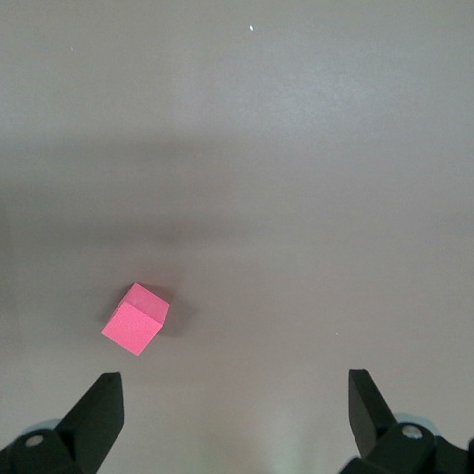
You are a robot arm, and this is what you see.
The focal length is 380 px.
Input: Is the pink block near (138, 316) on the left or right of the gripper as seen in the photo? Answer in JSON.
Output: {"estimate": "left"}
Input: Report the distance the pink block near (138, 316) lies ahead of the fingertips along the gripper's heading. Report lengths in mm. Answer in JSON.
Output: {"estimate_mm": 338}
